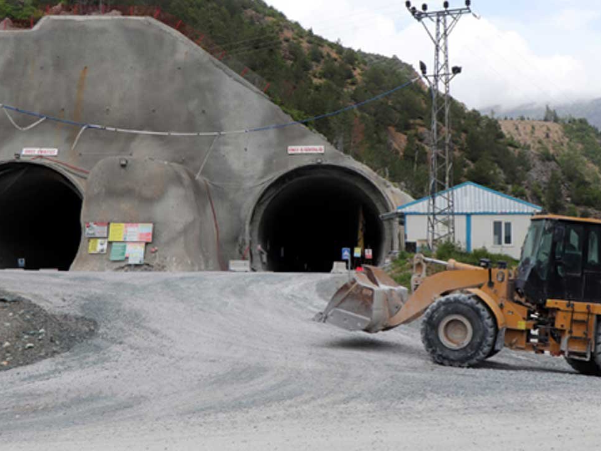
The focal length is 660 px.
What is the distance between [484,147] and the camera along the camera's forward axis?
74680 millimetres

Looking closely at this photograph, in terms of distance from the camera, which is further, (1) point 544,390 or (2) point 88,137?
(2) point 88,137

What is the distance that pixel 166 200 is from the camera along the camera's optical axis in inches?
1076

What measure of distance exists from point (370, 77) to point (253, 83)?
41288 mm

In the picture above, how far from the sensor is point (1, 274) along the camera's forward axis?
19.7 metres

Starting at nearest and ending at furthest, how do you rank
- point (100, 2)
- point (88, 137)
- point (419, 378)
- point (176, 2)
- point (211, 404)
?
1. point (211, 404)
2. point (419, 378)
3. point (88, 137)
4. point (100, 2)
5. point (176, 2)

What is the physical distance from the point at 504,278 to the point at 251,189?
72.3 feet

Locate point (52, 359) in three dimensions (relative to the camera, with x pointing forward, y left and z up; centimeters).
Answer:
(1032, 396, -214)

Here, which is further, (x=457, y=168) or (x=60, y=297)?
(x=457, y=168)

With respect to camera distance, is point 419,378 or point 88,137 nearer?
point 419,378

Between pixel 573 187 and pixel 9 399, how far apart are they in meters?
79.5

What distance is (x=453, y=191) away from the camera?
31857mm

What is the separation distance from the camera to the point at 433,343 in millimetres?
10127

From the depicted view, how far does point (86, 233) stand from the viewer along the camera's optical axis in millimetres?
26386

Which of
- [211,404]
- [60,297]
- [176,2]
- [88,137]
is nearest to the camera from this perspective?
[211,404]

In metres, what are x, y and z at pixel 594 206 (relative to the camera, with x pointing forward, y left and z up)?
(74.08, -32.11, 2.09)

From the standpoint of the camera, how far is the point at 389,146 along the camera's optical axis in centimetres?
6527

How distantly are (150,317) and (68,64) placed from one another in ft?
74.7

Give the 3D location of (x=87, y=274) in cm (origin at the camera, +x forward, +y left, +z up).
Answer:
(2095, 686, -157)

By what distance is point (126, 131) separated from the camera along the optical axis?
31613 millimetres

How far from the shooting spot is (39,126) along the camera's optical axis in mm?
31685

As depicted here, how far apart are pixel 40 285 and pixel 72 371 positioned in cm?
773

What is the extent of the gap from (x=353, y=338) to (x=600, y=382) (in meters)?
4.91
